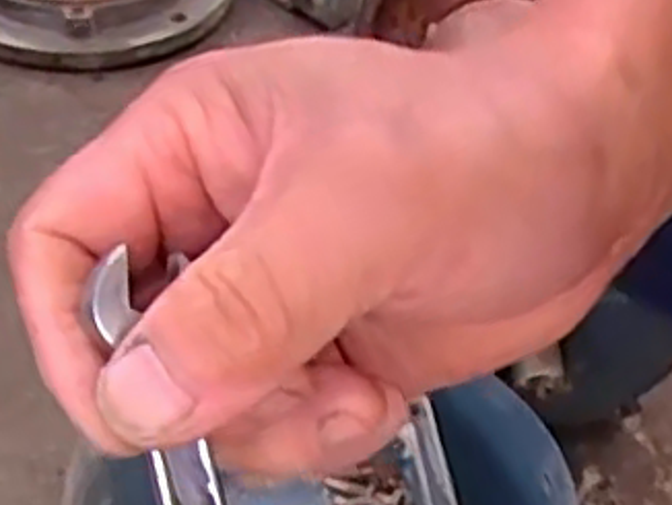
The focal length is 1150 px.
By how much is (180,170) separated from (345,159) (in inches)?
1.43

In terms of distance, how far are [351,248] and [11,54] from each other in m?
0.76

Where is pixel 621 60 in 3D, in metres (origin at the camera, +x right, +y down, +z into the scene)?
(0.056, -0.038, 0.233)

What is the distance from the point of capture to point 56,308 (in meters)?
0.20

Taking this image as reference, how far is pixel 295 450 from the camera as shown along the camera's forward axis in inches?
8.65

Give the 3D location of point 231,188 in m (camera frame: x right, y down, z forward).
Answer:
(-0.019, -0.012, 0.210)

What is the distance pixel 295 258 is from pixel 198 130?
0.04 m

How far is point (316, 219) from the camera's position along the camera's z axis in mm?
190

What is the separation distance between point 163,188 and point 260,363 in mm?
43

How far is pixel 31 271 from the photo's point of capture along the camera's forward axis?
0.21m

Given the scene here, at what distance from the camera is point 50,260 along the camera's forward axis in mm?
207

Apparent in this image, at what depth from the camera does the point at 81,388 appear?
0.643 ft

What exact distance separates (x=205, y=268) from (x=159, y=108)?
0.04 m

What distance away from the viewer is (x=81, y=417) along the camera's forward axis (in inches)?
7.72

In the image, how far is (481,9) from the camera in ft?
2.31

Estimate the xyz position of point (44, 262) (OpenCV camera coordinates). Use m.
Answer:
(-0.053, 0.002, 0.207)

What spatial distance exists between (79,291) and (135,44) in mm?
715

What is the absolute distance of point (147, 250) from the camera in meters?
0.22
